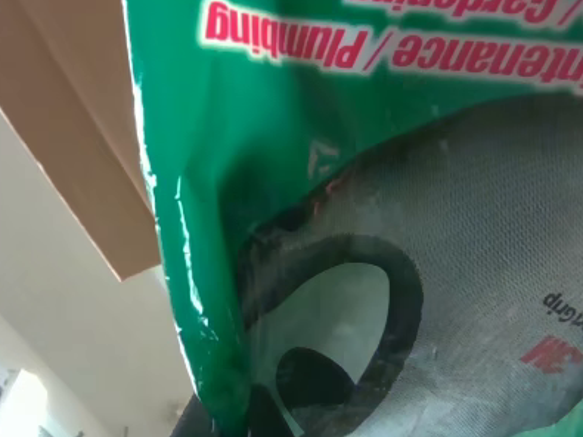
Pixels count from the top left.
Depth to pixel (439,223), please. Report lengths in centimetres. Number only.
10.0
Depth to pixel (467,138), please. Report lengths in centimetres. Number only.
9.7
Depth to pixel (111,405), please. Report lengths in centimetres. Number only.
291.3
Depth to pixel (561,67), please. Report lengths in centimetres. Number only.
9.6
Depth to pixel (132,319), please. Report lengths in centimetres. Number only.
268.9
Depth to pixel (83,381), please. Report lengths in centimetres. Number only.
278.7
At what distance from the camera does pixel (105,135) appear? Report lengths in centimetres. Number only.
84.9
